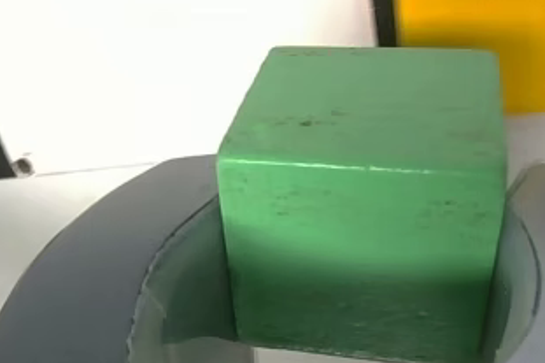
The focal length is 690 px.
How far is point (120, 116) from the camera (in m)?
0.29
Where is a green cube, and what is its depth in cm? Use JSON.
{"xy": [365, 199], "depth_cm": 9.6}
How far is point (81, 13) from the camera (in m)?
0.27
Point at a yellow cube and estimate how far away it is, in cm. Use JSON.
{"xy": [486, 16], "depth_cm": 16.8}
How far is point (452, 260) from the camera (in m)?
0.10
